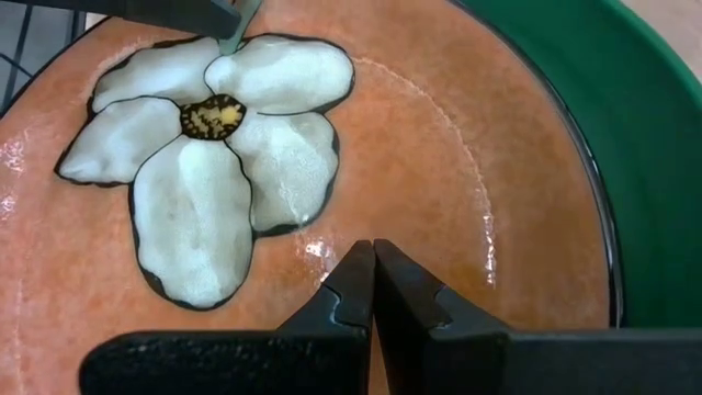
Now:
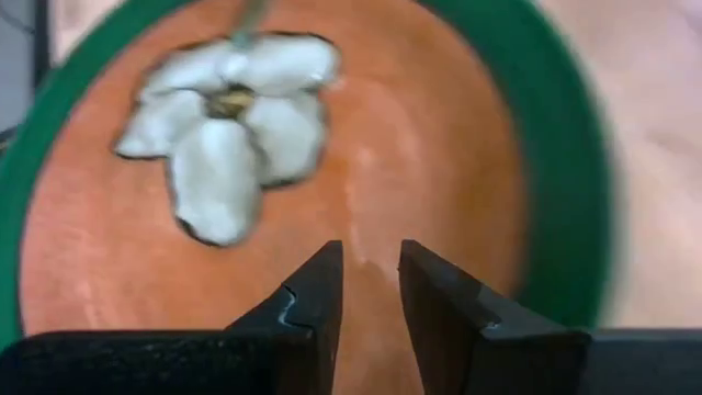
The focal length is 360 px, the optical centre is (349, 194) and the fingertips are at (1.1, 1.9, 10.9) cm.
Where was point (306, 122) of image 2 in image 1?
[312, 149]
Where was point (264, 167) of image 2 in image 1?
[257, 205]
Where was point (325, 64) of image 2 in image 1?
[335, 76]
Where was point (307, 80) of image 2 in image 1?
[314, 96]
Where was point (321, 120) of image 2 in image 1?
[331, 147]
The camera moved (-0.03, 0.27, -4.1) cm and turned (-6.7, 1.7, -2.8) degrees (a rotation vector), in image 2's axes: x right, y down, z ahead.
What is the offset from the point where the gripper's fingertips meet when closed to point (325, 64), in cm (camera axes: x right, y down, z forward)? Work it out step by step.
In image 1: (335, 76)
Lens distortion: small
Without the rotation = (335, 76) rotated by (6.7, -1.7, 2.8) degrees = (330, 26)
Shift in y = 26 − 64 = -38 px
Pixels from centre = 26 − 194 = -168 px
Depth = (focal length × move down − pixels from centre × move ahead) ÷ shift = (360 × 0.27 − (-168) × (-4.1)) ÷ (-38) = (97.2 − 688.8) ÷ (-38) = -591.6 ÷ (-38) = 15.6 cm
Right of the camera = (x − centre x) × depth ÷ focal length = (325 − 349) × 15.6 ÷ 360 = -1.0 cm
Down from the camera = (y − centre y) × depth ÷ focal length = (64 − 194) × 15.6 ÷ 360 = -5.6 cm
From the fingertips = (right, down, depth) − fingertips = (-1.0, -5.6, 15.6) − (1.1, 1.9, 10.9) = (-2.1, -7.5, 4.7) cm
Would the fingertips close on that exact spot? no
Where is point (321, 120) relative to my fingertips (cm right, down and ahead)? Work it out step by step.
In image 1: (331, 147)
Lens distortion: small
Without the rotation = (331, 147) rotated by (6.7, -1.7, 2.8) degrees = (323, 102)
Shift in y = 102 − 120 = -18 px
Pixels from centre = 102 − 194 = -92 px
Depth = (focal length × move down − pixels from centre × move ahead) ÷ shift = (360 × 0.27 − (-92) × (-4.1)) ÷ (-18) = (97.2 − 377.2) ÷ (-18) = -280 ÷ (-18) = 15.6 cm
Right of the camera = (x − centre x) × depth ÷ focal length = (321 − 349) × 15.6 ÷ 360 = -1.2 cm
Down from the camera = (y − centre y) × depth ÷ focal length = (120 − 194) × 15.6 ÷ 360 = -3.2 cm
From the fingertips = (right, down, depth) − fingertips = (-1.2, -3.2, 15.6) − (1.1, 1.9, 10.9) = (-2.3, -5.1, 4.7) cm
Would the fingertips close on that exact spot? no
